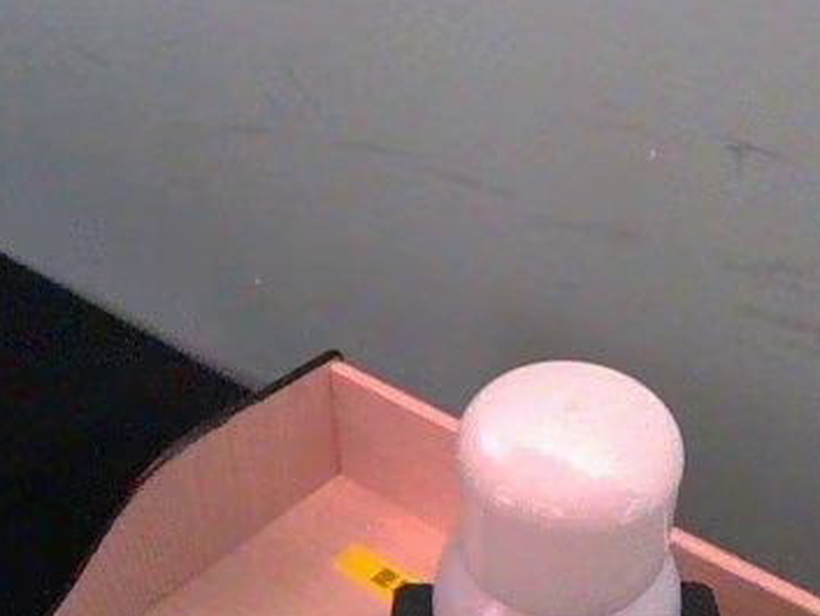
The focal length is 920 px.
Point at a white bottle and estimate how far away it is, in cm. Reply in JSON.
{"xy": [558, 586], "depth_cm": 13.3}
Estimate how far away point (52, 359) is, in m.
0.590
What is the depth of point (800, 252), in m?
0.313
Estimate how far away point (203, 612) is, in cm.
31.1
